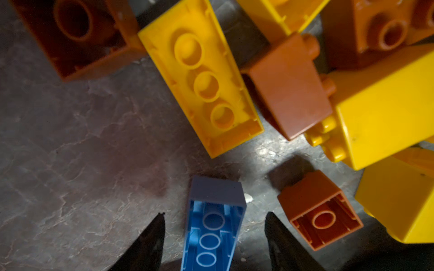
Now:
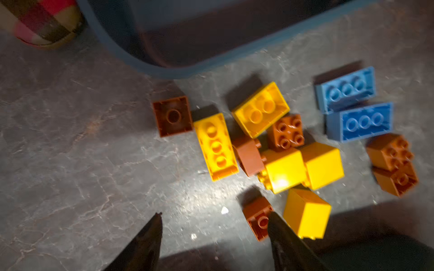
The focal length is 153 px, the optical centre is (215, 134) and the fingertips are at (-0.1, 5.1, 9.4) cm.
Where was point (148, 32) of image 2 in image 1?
out of view
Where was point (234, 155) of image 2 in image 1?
[249, 96]
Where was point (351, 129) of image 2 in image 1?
out of view
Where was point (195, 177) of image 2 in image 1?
[184, 153]
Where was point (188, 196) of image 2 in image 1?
[180, 183]
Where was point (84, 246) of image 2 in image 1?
[64, 256]
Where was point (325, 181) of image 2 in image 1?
out of view
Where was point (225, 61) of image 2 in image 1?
out of view
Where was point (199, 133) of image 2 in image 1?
[161, 60]
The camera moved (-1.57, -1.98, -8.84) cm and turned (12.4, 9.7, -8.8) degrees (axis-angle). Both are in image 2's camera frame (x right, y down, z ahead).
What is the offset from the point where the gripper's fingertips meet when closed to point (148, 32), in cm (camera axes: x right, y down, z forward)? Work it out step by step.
Match in image 1: out of view, so can't triangulate
Depth by eye ~ 14.4 cm
Right of the camera ~ -6.3 cm
Down from the camera ~ -9.1 cm
Offset = (right, down, depth) - fingertips = (-6.3, -9.1, 14.4) - (-0.1, 5.1, 9.4) = (-6.2, -14.2, 5.0) cm
Between the fingers? no
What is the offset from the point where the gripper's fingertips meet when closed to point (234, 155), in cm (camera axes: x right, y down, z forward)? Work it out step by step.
Match in image 1: (249, 96)
Lens distortion: small, but non-square pixels can throw off triangulation
Depth by eye ~ 17.5 cm
Right of the camera ~ 2.2 cm
Down from the camera ~ 2.2 cm
Offset = (right, down, depth) - fingertips = (2.2, 2.2, 17.5) - (-0.1, 5.1, 9.4) = (2.3, -2.9, 8.1) cm
Between the fingers? no
